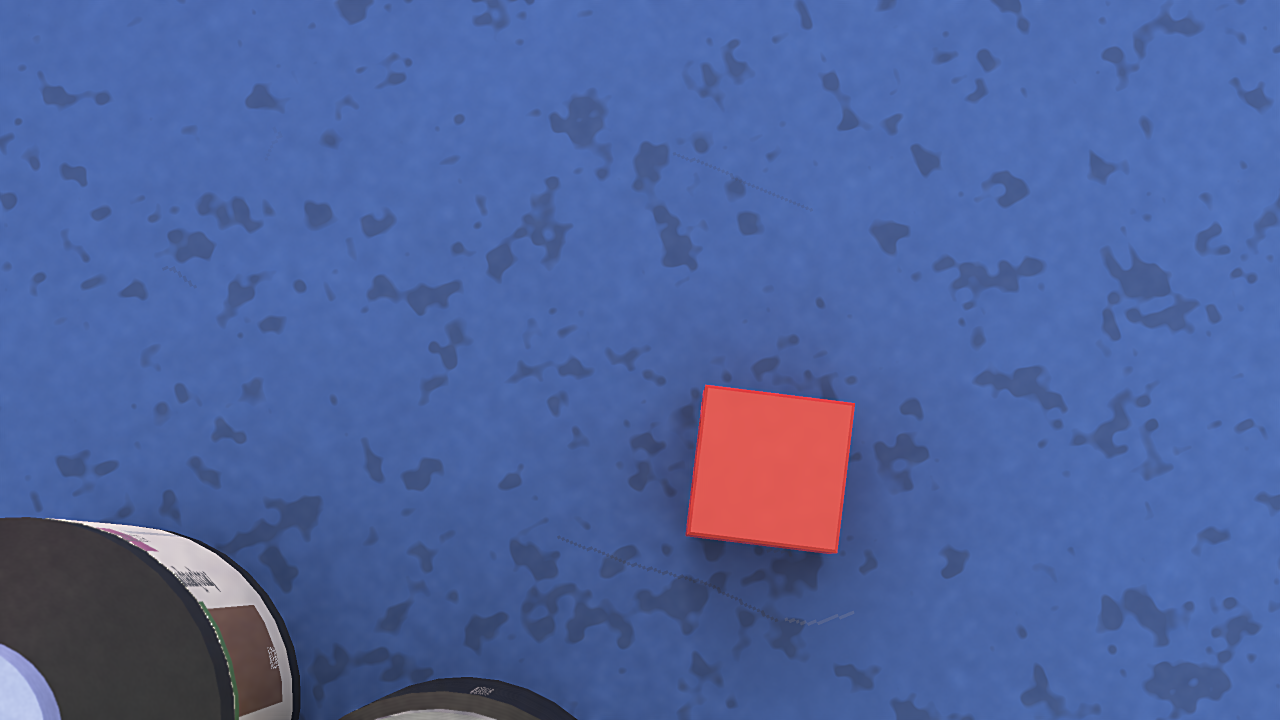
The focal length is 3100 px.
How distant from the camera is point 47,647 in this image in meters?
0.476

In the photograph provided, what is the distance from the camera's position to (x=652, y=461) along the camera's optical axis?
62.0 centimetres

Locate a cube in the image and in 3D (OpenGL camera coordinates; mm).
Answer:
[770,469], at (25, -21, -591)

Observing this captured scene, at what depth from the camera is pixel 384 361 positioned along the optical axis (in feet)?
2.039

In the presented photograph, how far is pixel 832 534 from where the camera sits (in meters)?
0.590

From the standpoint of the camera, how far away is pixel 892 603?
0.618 metres

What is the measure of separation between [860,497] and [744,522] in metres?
0.038

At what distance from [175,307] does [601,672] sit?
11.3cm

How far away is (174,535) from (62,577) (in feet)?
0.355

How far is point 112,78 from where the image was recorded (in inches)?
24.62

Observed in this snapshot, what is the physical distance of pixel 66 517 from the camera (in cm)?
61.9

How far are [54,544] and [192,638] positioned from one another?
1.05 inches

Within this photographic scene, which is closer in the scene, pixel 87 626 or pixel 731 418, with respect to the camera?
pixel 87 626

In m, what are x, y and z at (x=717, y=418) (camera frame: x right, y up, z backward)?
(0.015, -0.011, -0.592)

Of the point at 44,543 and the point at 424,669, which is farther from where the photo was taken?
the point at 424,669

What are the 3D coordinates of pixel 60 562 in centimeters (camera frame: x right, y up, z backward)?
(-9.2, -3.2, -49.4)

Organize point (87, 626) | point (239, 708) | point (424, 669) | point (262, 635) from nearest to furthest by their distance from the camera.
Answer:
point (87, 626), point (239, 708), point (262, 635), point (424, 669)

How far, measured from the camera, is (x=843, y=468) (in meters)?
0.591
